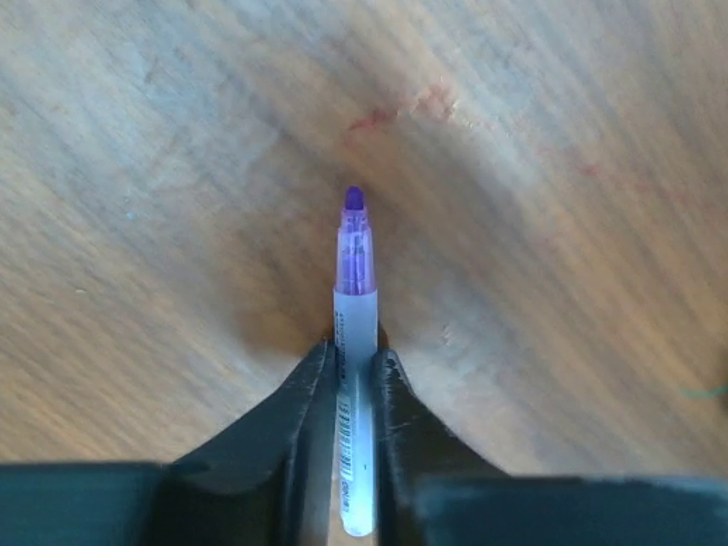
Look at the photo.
For this image, is the camera closer to the point at (144,155) or not, when compared with the point at (416,466)? True or false?

False

For this image, is the camera closer to the point at (337,508) or not, when compared with the point at (311,214)? True or false?

False

For this image, is the camera closer to the point at (144,375) or not, when compared with the point at (482,127)? True or false?

False

What's the depth to the point at (278,221)? Round it. Reply in plain English.

The point at (278,221) sits about 13 centimeters away.

